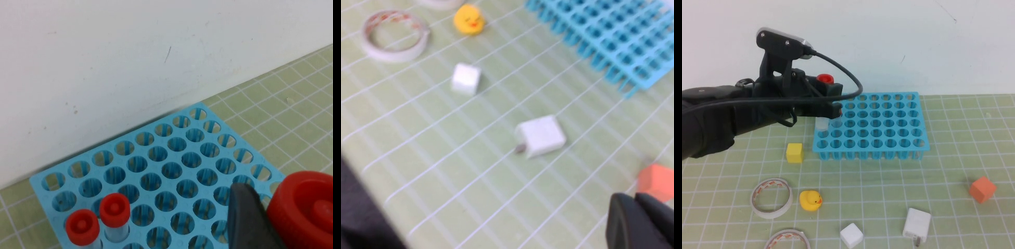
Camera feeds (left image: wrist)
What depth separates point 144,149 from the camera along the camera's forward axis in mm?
439

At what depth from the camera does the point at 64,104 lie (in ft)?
1.325

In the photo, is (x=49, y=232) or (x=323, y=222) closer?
(x=323, y=222)

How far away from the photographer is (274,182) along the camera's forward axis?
0.419m

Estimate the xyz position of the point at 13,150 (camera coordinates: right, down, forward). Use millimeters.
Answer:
(-196, 30, 407)

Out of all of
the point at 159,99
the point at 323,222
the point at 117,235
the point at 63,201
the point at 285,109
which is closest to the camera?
the point at 323,222

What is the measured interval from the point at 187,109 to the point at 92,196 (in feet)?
0.645

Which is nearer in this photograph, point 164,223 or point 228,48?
point 164,223

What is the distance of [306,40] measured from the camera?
674mm

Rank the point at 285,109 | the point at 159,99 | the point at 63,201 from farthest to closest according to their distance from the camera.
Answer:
the point at 285,109 > the point at 159,99 > the point at 63,201

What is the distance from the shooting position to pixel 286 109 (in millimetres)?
605

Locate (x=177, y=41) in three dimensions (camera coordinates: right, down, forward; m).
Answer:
(0.014, -0.120, 0.440)

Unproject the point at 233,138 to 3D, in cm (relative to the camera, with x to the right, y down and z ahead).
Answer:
(9.9, 1.6, 47.9)

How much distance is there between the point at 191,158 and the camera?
44.3cm

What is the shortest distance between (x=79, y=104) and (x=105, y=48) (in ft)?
0.278

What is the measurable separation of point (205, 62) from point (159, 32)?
12.1 centimetres

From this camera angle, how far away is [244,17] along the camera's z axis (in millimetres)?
495

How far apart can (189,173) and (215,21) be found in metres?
0.223

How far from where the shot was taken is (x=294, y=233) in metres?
0.090

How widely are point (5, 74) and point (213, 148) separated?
0.916 feet

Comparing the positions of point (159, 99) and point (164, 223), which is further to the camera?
point (159, 99)

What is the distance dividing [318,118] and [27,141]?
49.8cm

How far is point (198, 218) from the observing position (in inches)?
14.37
